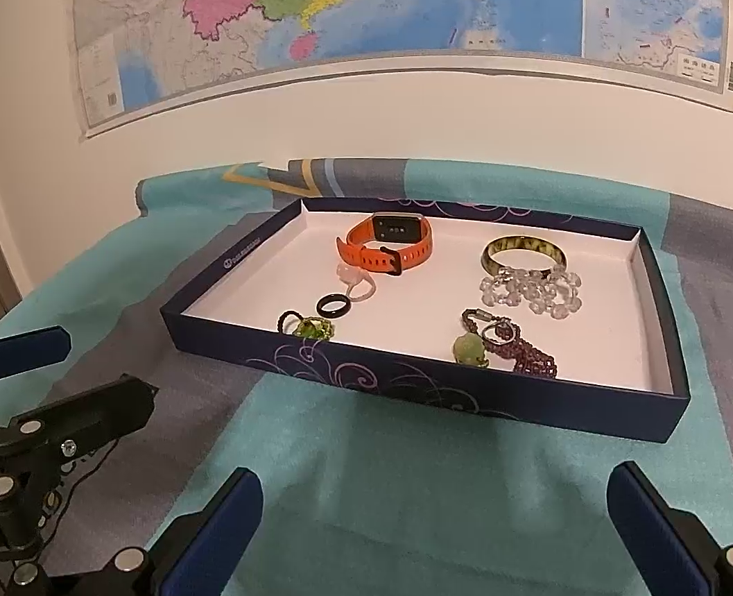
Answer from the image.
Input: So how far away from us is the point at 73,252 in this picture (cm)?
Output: 85.2 cm.
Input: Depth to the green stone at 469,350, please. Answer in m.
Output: I'd estimate 0.214 m.
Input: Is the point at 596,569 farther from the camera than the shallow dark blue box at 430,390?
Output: nope
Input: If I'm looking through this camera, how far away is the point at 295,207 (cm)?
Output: 38.3 cm or so.
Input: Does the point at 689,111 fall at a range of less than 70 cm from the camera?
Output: yep
